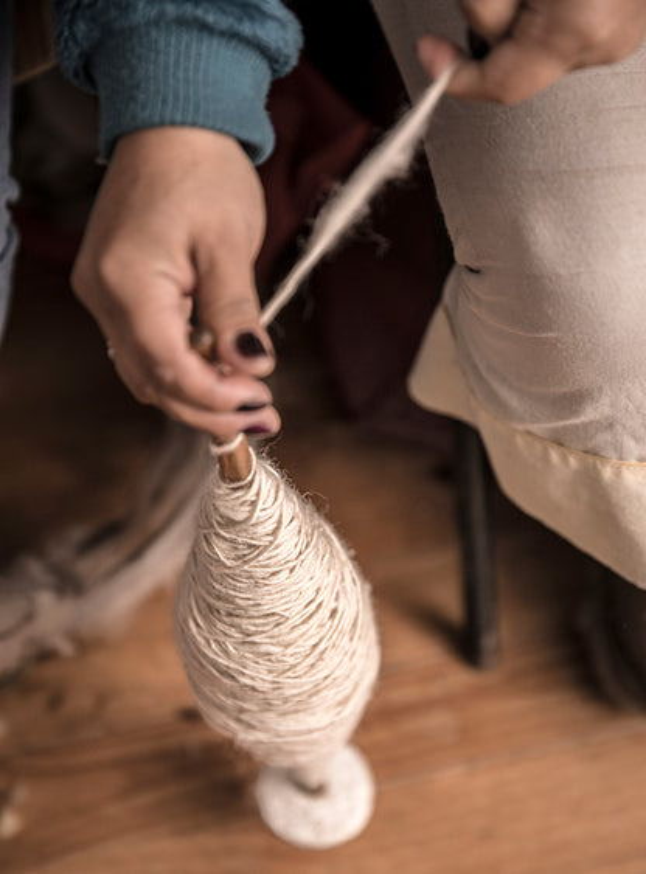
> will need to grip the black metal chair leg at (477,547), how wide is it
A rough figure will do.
Around 2 centimeters
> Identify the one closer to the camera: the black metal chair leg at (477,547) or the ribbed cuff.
The ribbed cuff
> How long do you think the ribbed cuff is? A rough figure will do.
Around 9 centimeters
